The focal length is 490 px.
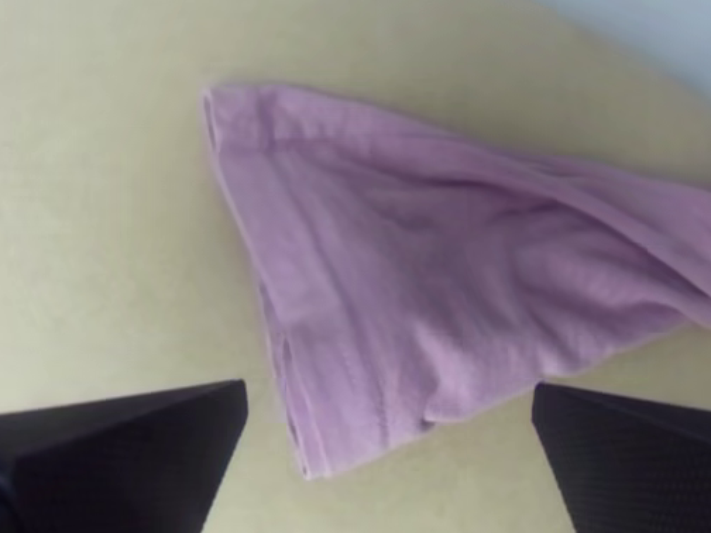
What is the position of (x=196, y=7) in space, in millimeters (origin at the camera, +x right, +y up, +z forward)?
(-82, 131, 213)

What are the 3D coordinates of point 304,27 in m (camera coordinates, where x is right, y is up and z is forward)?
(-0.029, 0.126, 0.236)

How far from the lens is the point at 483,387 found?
196mm

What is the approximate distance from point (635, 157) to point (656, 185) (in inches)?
1.13

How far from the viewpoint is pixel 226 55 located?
211 mm

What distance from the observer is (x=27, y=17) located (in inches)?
6.87

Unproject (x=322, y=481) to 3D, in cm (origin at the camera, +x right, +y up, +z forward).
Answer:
(-1.3, -8.1, 17.0)

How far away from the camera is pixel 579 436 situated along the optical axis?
8.3cm

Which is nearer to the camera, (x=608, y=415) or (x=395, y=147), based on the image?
(x=608, y=415)

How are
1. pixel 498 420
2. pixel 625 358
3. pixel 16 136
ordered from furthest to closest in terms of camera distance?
pixel 625 358 → pixel 498 420 → pixel 16 136

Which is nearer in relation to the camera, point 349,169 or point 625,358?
point 349,169

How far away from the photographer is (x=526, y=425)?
213 millimetres

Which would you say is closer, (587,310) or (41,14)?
(41,14)

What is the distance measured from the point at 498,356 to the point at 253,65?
6.83 inches

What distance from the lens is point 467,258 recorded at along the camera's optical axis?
222 mm

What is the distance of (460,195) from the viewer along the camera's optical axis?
232 mm

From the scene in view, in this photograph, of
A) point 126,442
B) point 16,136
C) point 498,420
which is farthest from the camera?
point 498,420

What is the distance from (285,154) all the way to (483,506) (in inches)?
7.00

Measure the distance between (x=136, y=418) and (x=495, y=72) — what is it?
0.293 meters

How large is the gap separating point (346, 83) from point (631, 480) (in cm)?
21.7

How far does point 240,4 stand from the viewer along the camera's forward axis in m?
0.224

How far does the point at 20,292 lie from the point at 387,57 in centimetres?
21.4

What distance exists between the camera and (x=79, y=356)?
15.0 centimetres
